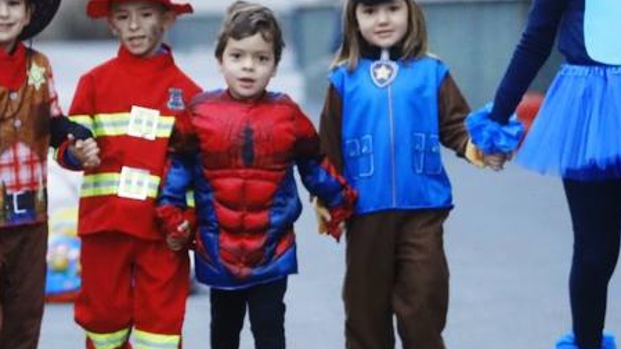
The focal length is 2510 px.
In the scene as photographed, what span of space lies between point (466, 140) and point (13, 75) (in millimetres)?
1438

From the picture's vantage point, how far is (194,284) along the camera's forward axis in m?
11.8

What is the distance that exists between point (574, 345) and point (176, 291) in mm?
1278

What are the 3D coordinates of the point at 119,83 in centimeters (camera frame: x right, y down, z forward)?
(-59, -28, 780)

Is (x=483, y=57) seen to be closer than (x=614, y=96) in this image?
No

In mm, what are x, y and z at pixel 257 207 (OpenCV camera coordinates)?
(-161, 100, 7699)

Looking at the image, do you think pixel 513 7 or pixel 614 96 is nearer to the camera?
pixel 614 96

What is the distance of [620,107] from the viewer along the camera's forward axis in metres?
7.69

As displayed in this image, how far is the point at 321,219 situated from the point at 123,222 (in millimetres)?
643

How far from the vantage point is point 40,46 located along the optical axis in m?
70.2

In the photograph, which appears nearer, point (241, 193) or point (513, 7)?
point (241, 193)

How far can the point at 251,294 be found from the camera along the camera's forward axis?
783 cm

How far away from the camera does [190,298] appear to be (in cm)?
1152

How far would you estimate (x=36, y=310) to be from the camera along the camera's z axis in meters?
7.76

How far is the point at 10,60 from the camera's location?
7686mm

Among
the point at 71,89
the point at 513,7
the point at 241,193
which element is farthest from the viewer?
the point at 71,89

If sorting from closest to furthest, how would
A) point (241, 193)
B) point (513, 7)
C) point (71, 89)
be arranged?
point (241, 193)
point (513, 7)
point (71, 89)

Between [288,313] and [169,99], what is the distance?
3242 mm

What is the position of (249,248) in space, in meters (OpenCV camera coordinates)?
(-0.19, 0.23, 7.69)

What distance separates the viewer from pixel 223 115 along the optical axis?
7.70 meters

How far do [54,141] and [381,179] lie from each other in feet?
3.38

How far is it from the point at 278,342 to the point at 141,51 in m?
1.00

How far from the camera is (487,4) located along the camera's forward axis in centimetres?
2275
